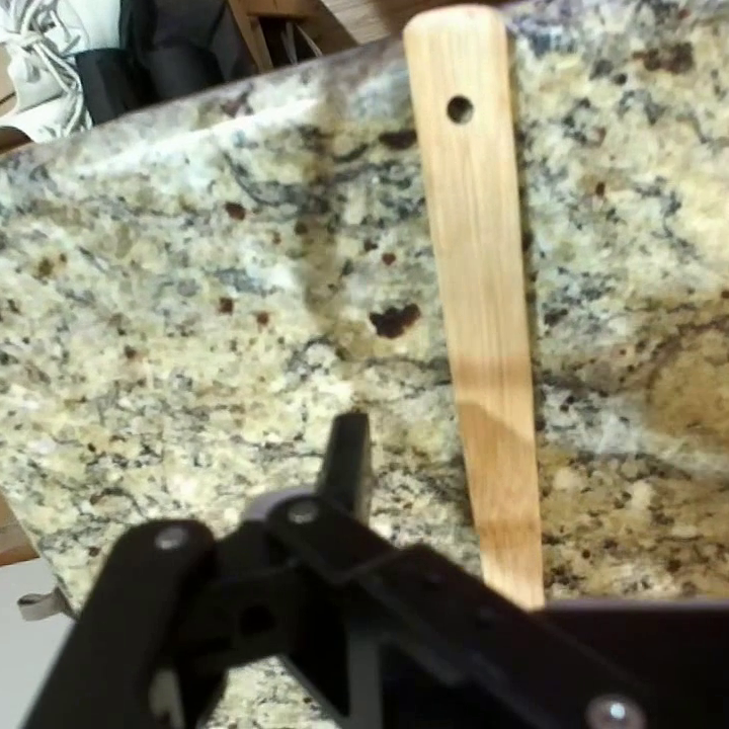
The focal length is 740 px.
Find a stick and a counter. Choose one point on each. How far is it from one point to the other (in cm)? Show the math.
Stick: at (486, 305), depth ≈ 20.2 cm
Counter: at (187, 305), depth ≈ 21.4 cm
Gap across the image ≈ 8.5 cm
Depth gap = 21.4 − 20.2 = 1.2 cm
Straight-line distance = √(gap across the image² + depth gap²) = √(8.5² + 1.2²) = 8.6 cm
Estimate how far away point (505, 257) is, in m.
0.197
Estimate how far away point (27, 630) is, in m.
1.174
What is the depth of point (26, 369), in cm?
22.4
